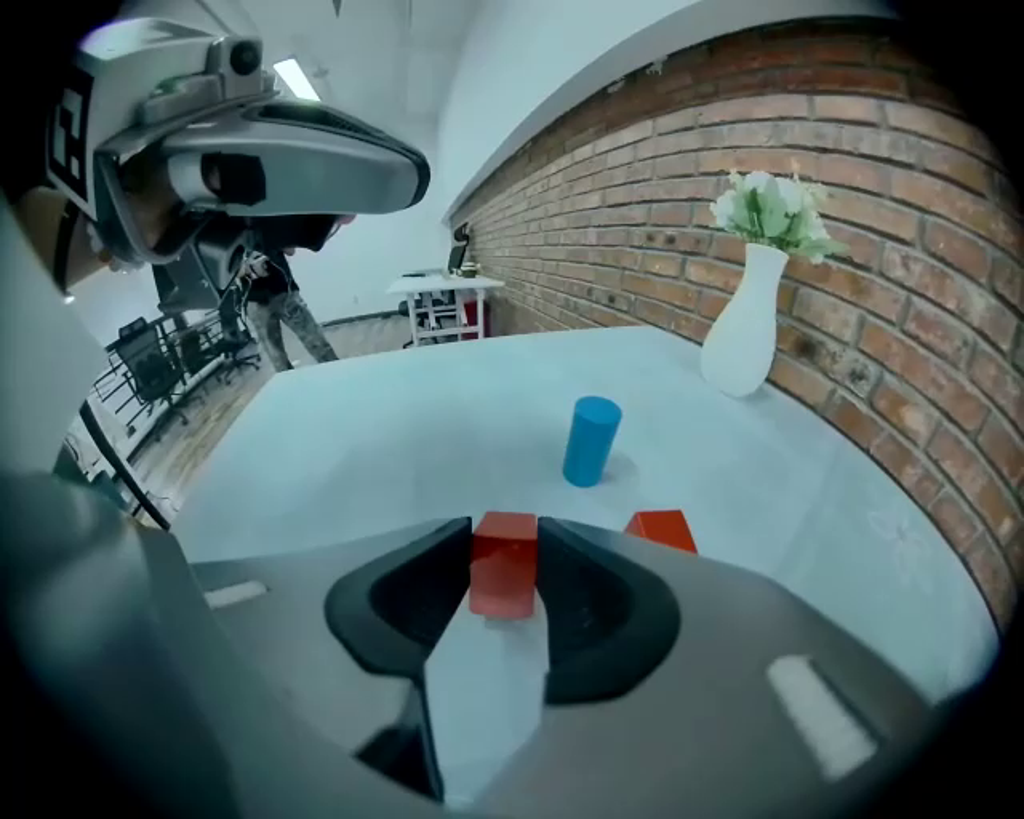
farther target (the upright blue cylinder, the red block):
upright blue cylinder
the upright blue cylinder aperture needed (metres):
0.03
